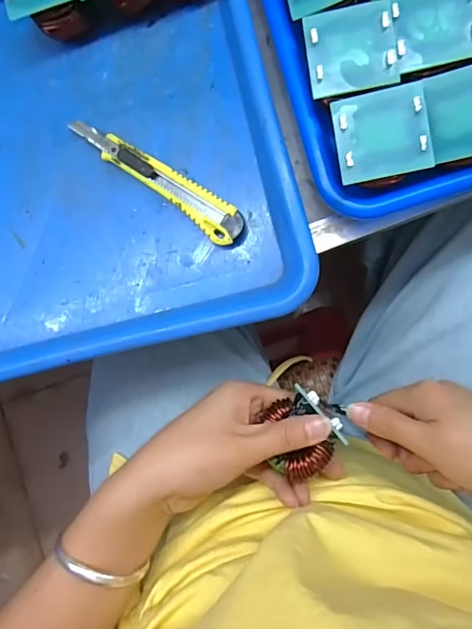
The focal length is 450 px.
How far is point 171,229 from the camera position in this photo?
0.970 feet

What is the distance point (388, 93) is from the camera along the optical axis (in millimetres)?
229

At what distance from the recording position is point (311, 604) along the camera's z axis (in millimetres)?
187

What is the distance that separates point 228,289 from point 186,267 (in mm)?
32

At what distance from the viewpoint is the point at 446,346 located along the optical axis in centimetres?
36.8

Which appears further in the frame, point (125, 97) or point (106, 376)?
point (106, 376)

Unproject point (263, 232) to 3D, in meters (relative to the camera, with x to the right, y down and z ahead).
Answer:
(0.018, -0.054, 0.288)

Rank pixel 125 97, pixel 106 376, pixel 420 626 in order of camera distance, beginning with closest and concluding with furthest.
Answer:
pixel 420 626 → pixel 125 97 → pixel 106 376

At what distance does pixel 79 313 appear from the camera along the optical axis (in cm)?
30.3

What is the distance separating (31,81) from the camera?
1.032 feet

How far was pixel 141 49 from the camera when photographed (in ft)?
1.00

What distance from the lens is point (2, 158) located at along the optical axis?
12.47 inches

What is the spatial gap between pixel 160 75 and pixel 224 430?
0.789ft

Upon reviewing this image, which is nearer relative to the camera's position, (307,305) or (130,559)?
(130,559)

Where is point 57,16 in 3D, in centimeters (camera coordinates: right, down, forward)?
(-11.8, -19.7, 28.3)

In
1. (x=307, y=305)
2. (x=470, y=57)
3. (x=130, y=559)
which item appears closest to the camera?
(x=470, y=57)

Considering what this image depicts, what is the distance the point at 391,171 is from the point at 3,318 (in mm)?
268

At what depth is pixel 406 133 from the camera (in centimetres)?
23.1

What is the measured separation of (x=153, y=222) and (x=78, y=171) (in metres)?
0.07

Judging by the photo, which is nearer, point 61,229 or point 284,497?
point 284,497

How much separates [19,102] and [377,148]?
0.837ft

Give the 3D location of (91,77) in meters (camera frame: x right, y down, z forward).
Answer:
(-0.103, -0.169, 0.308)

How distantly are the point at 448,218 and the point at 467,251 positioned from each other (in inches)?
1.28
